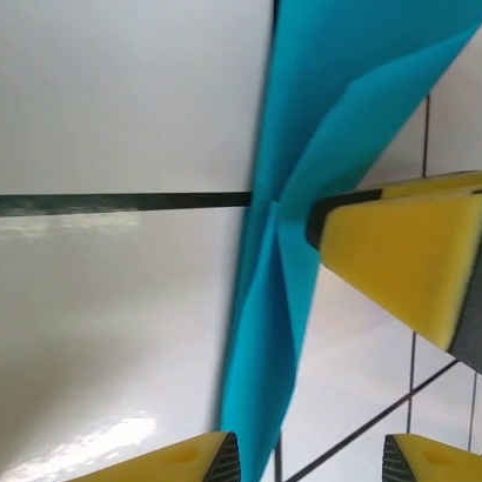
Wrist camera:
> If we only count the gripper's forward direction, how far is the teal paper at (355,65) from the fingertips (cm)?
Approximately 10.2cm.
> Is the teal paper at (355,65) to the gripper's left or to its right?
Right, no doubt.
